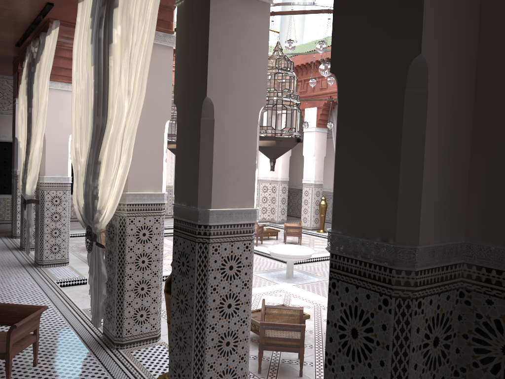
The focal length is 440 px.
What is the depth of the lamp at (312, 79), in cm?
455.6
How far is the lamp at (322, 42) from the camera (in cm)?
322.8
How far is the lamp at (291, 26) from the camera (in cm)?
323.3
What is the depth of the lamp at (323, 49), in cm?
236.9
